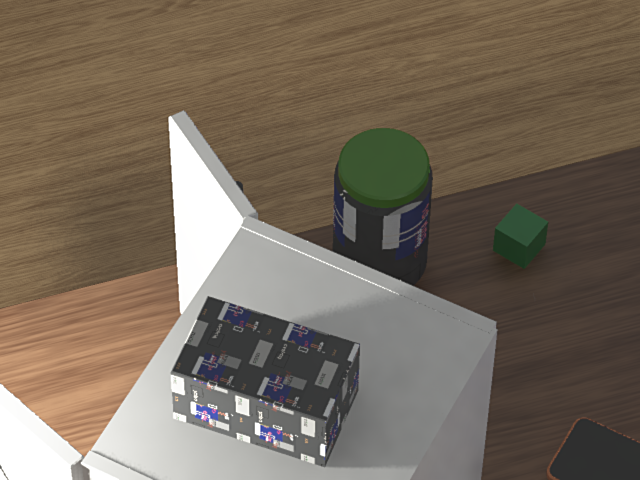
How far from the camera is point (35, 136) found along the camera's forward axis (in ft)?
12.12

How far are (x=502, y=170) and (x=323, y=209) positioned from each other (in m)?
0.25

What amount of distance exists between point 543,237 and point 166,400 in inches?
21.07

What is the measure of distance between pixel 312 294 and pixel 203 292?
83 millimetres

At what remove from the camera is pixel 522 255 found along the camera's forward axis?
7.908 ft

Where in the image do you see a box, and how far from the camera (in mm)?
[265,381], 1942 mm

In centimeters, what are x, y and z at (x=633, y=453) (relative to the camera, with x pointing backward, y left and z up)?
(-230.2, -26.6, -18.1)

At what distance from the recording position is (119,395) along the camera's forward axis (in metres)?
2.34

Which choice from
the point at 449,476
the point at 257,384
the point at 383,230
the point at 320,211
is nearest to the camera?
the point at 257,384

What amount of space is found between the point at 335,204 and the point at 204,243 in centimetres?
15.9

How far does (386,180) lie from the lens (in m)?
2.30

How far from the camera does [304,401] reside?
6.340 ft

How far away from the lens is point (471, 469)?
7.122 feet

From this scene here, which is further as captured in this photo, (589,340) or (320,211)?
(320,211)

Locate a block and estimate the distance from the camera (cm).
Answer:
[520, 236], 240.3 cm

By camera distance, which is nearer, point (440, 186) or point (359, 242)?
point (359, 242)

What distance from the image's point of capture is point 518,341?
2378 mm

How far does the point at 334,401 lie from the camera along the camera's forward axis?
1.93 m

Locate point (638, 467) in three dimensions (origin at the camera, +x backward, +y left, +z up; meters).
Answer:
(-2.294, -0.270, -0.193)
